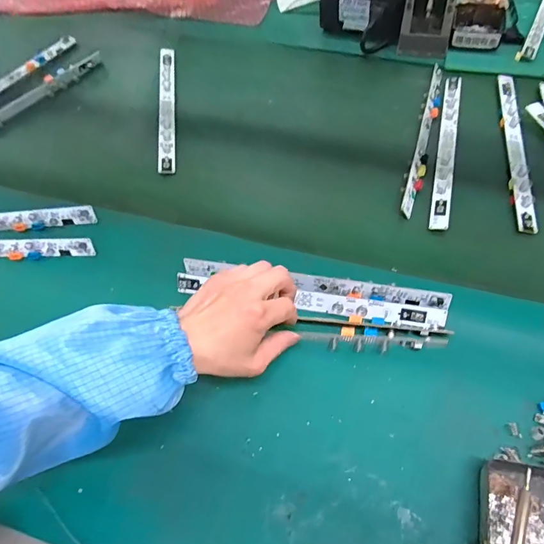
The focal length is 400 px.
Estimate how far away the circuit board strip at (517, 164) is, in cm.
52.5
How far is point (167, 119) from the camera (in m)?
0.599
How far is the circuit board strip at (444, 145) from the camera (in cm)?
53.1
